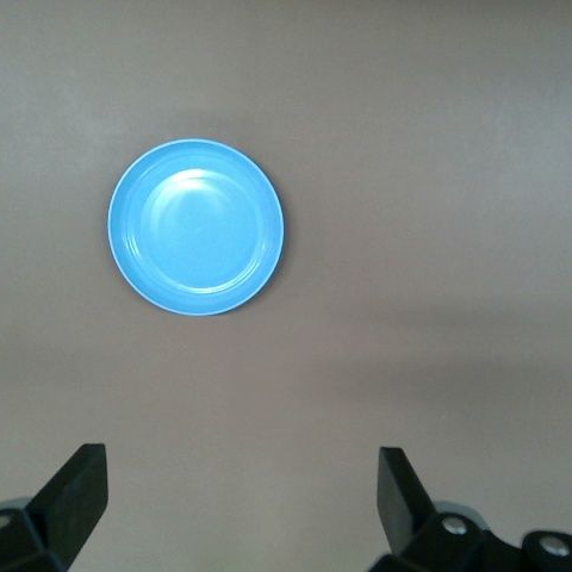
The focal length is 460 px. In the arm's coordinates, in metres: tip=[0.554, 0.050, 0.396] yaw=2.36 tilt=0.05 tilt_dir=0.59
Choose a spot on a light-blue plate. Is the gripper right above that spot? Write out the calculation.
Light-blue plate: pixel (194, 227)
Where the gripper would land: (267, 284)
Error right in the image ~ -0.084 m
Error up in the image ~ 0.069 m
Image right, in the arm's axes = (cos(yaw), sin(yaw)) = (cos(2.36), sin(2.36)) = (-0.710, 0.704)
Image up, in the arm's axes = (-sin(yaw), cos(yaw)) = (-0.704, -0.710)
Move = error right * image right + error up * image up = -0.084 * (-0.710, 0.704) + 0.069 * (-0.704, -0.710) = (0.011, -0.108) m
Goal = tip + move = (0.554, 0.050) + (0.011, -0.108) = (0.565, -0.058) m
Distance to move = sqrt(0.011**2 + (-0.108)**2) = 0.109 m
Lined up (within 0.02 m)? 0.109 >= 0.02, so no
